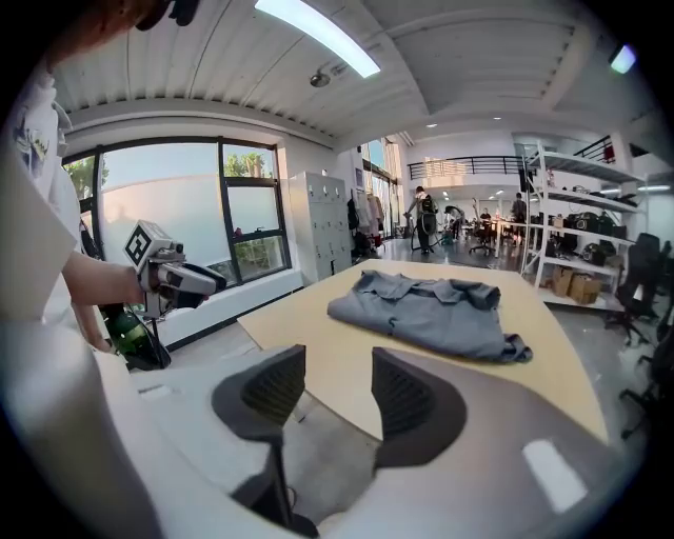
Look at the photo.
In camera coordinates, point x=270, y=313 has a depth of 55.9 cm.
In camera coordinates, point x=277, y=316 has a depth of 53.9 cm.
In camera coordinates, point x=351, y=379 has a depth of 27.1 cm.
